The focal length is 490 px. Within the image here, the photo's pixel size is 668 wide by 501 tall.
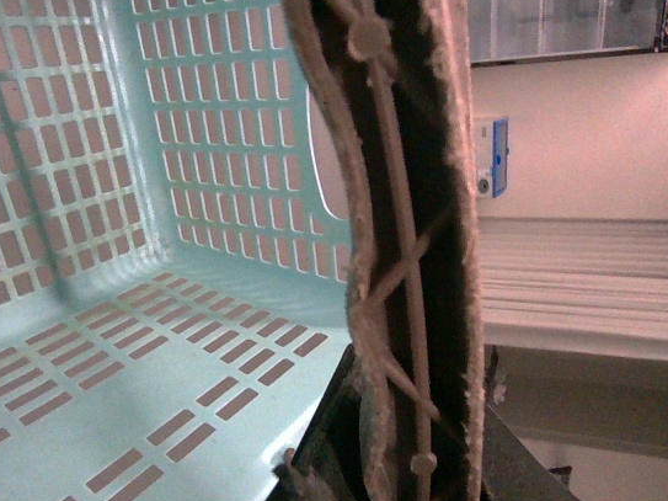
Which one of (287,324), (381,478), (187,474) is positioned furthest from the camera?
(287,324)

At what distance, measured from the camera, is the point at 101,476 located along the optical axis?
8.66 inches

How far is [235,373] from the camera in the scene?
272mm

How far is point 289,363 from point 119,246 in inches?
6.30

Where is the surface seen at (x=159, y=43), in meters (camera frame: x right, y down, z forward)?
(-0.111, -0.131, 0.313)

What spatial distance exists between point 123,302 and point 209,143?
12.3cm

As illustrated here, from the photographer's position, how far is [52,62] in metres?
0.292

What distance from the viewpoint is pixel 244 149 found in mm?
311

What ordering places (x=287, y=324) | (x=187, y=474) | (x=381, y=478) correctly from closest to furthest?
(x=381, y=478)
(x=187, y=474)
(x=287, y=324)

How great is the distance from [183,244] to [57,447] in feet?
0.552

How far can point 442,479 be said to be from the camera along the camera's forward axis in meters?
0.077

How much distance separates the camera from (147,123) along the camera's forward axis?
0.340 m

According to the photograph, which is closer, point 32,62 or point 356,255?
point 356,255

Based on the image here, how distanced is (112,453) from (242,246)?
15.4 cm

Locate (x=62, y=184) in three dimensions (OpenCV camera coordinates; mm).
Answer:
(-170, -42, 309)

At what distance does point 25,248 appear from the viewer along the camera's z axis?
298 mm

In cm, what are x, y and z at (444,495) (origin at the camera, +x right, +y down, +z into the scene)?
(1.7, 3.9, 7.6)

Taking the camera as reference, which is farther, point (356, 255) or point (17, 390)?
point (17, 390)

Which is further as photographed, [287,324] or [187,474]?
[287,324]

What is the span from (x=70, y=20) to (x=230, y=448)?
265 millimetres

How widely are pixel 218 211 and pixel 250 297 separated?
0.064 metres

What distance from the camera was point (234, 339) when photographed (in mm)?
297

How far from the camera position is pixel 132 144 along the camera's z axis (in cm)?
34.2
